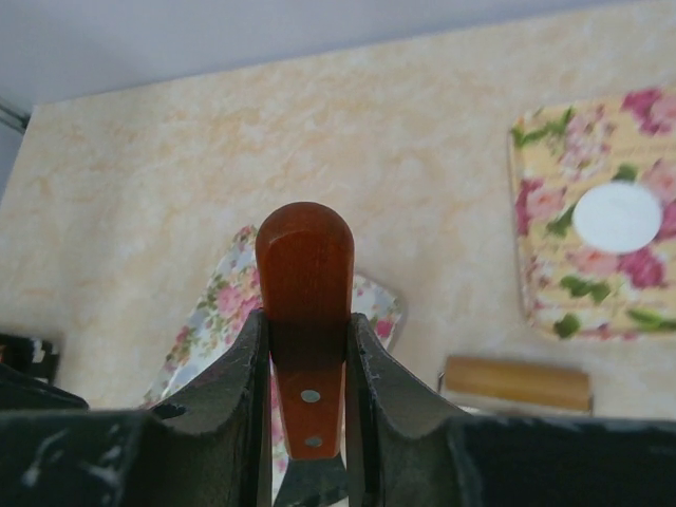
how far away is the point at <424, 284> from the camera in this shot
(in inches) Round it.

17

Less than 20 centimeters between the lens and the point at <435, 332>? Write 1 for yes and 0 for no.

0

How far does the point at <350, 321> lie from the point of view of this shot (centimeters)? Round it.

13

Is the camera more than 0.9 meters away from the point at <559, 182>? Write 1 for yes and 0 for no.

0

